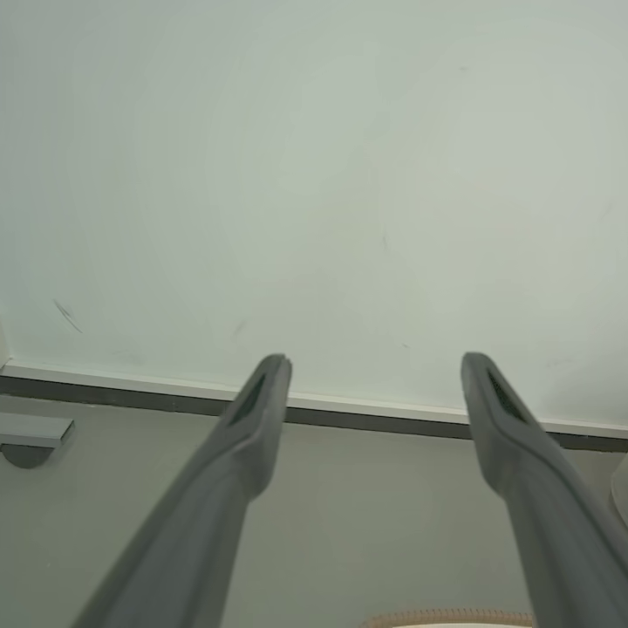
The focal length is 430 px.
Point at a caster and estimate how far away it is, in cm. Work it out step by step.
Position in the image: (25, 456)
Endpoints: (3, 454), (46, 459)
Span in pixels = sqrt((46 - 3)**2 + (459 - 454)**2) = 43 px
Real span ~ 6.0 cm
Depth = focal length * real span / span in pixels = 430 * 6.0 / 43 = 60.0 cm
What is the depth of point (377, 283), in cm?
66.7
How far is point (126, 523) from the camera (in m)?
0.57
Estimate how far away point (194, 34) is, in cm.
48.5
